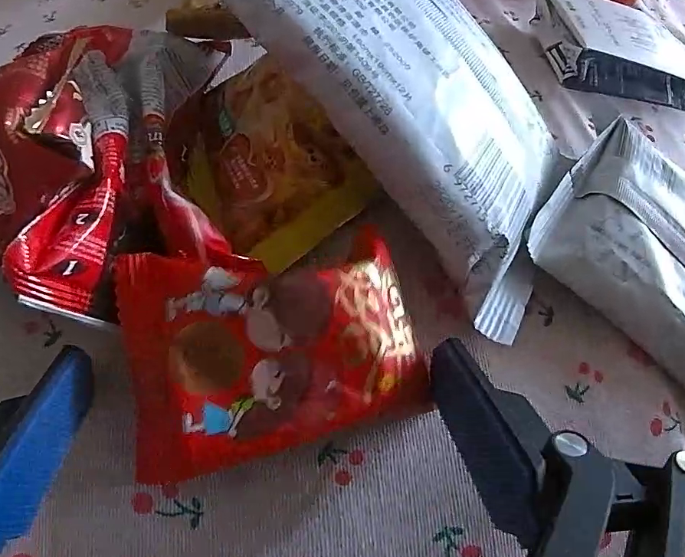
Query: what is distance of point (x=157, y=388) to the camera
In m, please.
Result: roughly 0.093 m
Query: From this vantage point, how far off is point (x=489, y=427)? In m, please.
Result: roughly 0.089 m
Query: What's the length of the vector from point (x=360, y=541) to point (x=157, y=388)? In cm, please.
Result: roughly 6.2 cm
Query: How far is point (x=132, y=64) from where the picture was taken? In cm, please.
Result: roughly 11.9 cm
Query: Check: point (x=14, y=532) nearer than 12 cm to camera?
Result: yep
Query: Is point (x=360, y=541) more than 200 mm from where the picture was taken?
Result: nope
